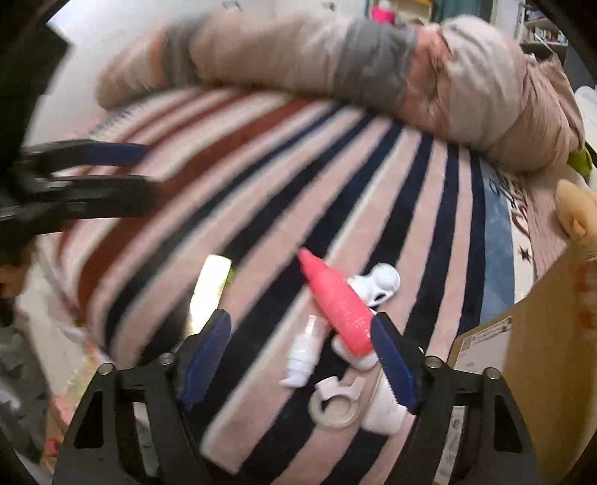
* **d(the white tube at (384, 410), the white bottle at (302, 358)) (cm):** 8.3
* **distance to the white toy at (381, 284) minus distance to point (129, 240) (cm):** -3.1
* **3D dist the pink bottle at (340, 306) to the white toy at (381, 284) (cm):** 5.7
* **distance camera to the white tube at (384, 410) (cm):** 14.4
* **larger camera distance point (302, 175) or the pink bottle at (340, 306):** point (302, 175)
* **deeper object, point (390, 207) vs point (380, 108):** point (380, 108)
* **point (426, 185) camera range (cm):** 31.1
